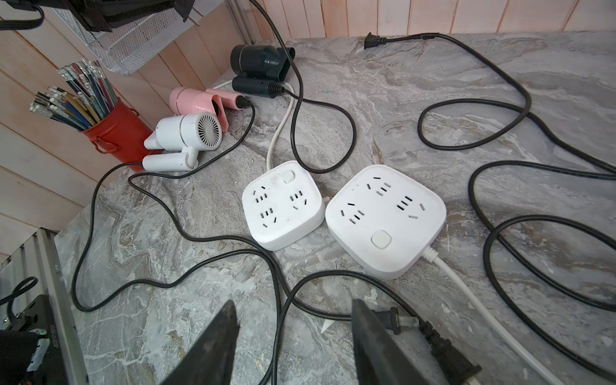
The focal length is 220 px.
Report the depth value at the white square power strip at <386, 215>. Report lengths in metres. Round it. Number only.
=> 0.22
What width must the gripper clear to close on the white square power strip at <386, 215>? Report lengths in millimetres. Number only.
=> 100
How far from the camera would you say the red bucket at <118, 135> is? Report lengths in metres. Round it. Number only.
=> 0.42
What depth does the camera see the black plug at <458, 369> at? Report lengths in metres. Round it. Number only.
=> 0.15
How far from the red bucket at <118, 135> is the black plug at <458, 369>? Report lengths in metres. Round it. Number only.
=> 0.57
